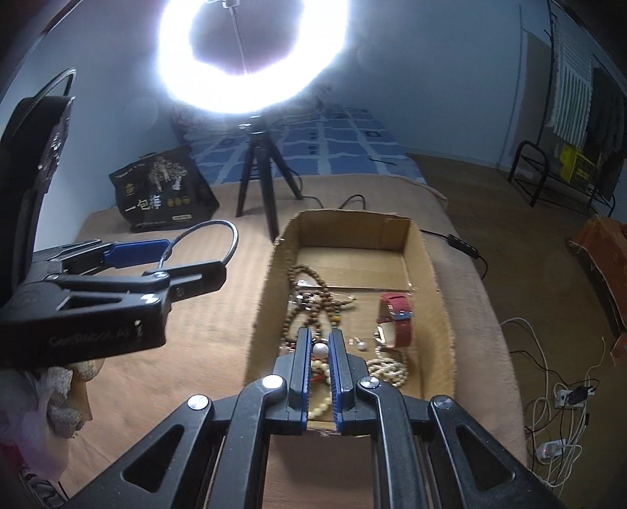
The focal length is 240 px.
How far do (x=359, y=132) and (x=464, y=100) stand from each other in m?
1.074

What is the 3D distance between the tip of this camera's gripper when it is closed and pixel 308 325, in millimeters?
144

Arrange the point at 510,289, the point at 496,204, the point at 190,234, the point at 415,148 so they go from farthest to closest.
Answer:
the point at 415,148, the point at 496,204, the point at 510,289, the point at 190,234

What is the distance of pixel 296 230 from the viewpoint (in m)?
0.327

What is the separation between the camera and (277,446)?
186 mm

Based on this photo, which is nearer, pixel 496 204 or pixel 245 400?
pixel 245 400

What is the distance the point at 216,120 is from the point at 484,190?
1.533 m

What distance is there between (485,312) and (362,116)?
1142mm

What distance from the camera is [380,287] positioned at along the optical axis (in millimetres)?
300

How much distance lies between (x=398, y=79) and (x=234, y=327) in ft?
5.352

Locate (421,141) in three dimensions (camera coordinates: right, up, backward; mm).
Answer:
(744, 920, -1400)

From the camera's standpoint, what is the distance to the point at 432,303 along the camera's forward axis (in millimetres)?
233

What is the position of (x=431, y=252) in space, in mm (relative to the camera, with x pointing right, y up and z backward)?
(184, 31, -352)

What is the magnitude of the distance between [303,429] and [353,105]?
5.400 feet

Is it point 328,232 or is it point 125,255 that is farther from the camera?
point 328,232

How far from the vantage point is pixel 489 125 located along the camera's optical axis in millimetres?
1174

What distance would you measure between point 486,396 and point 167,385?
0.373m

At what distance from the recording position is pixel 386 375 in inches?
8.44

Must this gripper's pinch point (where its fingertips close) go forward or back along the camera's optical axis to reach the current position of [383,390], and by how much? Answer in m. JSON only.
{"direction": "back", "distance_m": 0.055}

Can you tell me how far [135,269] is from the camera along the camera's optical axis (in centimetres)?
35.5

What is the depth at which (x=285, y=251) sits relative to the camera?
301mm

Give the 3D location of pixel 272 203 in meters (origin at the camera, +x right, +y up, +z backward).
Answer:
(-0.067, 0.108, -0.363)

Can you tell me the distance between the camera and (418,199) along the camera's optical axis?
17.90 inches

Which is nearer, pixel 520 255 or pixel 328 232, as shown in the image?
pixel 328 232

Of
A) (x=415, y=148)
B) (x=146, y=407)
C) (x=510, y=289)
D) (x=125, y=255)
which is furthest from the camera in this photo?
(x=415, y=148)

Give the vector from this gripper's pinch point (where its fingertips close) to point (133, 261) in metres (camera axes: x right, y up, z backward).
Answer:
(-0.141, 0.044, -0.016)

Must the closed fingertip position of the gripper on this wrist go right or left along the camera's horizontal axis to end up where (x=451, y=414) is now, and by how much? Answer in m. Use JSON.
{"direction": "right", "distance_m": 0.042}
